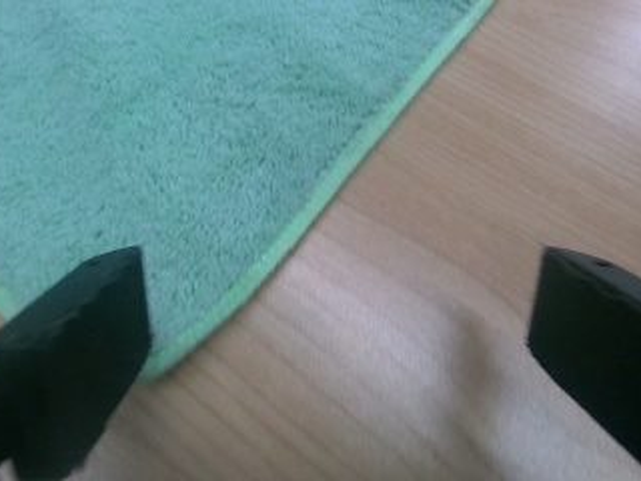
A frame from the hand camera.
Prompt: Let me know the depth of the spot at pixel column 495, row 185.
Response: The depth is 13.8 centimeters.

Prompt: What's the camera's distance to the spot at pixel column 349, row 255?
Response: It's about 12.8 centimeters away.

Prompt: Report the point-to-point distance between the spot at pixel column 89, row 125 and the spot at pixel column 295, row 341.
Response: My estimate is 10.2 centimeters.

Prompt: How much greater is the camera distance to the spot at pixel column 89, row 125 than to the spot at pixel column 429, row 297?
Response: Depth difference is 2.1 centimeters.

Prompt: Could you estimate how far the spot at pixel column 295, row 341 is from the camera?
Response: Roughly 11.8 centimeters from the viewpoint.

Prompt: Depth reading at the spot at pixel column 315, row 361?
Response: 11.6 centimeters.

